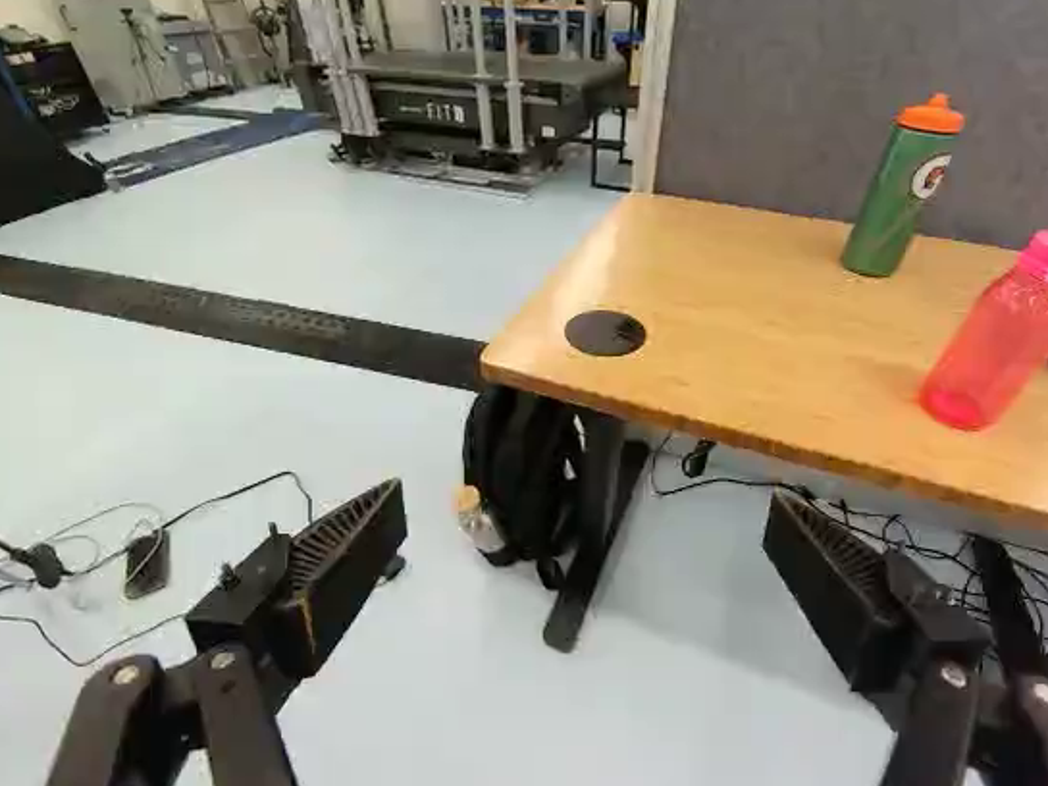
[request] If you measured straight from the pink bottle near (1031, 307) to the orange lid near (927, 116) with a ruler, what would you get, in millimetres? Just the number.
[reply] 327
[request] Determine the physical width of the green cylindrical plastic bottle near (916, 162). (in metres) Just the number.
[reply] 0.072
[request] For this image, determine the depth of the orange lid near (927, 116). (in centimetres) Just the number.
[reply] 53.5
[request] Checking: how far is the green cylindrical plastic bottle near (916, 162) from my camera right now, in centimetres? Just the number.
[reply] 55.8
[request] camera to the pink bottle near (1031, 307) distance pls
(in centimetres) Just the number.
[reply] 35.1
